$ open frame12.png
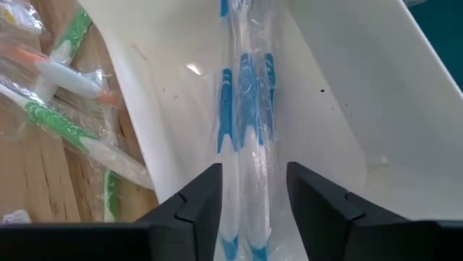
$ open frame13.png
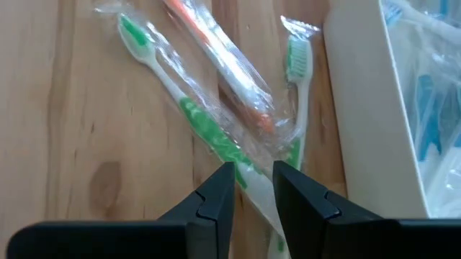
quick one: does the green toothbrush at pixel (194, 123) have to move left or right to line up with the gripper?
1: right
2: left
1
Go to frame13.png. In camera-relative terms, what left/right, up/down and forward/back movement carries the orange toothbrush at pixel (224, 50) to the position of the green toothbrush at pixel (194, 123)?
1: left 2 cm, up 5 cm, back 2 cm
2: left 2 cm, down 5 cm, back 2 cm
2
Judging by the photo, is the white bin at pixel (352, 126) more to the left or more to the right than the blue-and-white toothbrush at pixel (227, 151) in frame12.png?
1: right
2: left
1
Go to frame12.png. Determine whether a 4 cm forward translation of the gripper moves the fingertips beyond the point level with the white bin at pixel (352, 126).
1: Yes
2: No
2
